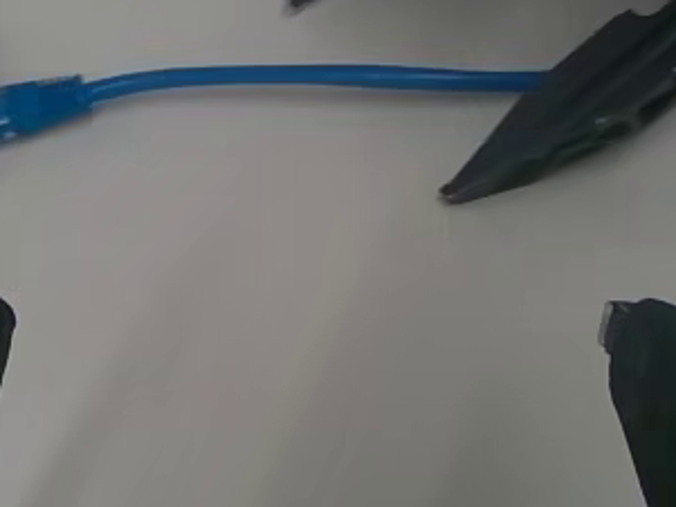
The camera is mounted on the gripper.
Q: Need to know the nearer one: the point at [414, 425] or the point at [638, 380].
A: point at [638, 380]
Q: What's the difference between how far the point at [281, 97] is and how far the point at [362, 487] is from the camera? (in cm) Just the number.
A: 4.8
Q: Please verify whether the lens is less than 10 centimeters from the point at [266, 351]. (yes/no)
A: No.
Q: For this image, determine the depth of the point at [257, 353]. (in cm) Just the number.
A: 18.3
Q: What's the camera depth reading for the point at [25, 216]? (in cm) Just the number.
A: 20.2
